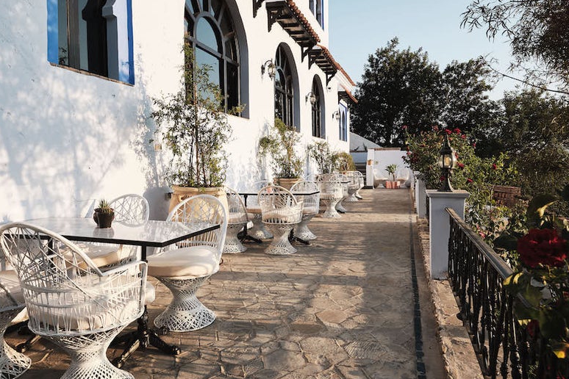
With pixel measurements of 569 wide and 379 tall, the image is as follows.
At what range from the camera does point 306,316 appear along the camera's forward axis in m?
3.89

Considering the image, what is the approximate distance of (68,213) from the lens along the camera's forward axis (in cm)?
437

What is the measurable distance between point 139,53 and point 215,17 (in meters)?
2.97

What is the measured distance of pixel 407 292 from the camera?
14.9ft

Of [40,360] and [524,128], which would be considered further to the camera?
[524,128]

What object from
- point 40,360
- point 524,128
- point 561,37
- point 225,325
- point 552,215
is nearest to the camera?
point 552,215

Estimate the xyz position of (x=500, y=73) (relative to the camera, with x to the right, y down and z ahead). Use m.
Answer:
(2.60, -1.41, 4.98)

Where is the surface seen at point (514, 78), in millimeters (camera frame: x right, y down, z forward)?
(2762, -1332, 4972)

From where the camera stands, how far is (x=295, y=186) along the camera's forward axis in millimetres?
8378

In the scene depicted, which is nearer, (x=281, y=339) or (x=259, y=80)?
(x=281, y=339)

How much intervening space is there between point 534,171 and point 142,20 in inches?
233

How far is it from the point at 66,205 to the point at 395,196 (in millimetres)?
13224

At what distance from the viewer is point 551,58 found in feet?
15.6

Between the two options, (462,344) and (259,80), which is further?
(259,80)

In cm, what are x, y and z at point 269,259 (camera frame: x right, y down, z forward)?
(-21, 100, 606)

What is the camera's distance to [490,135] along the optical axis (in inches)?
1115

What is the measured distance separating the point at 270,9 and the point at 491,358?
8857 mm

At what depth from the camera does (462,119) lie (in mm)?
32835

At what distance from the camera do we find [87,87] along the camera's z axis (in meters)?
4.52

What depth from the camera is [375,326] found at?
3.64 metres

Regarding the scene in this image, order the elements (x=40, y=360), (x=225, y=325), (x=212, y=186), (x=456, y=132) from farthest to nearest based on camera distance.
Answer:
(x=456, y=132)
(x=212, y=186)
(x=225, y=325)
(x=40, y=360)

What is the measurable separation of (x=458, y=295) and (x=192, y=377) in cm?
244

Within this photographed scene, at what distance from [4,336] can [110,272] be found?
1961 millimetres
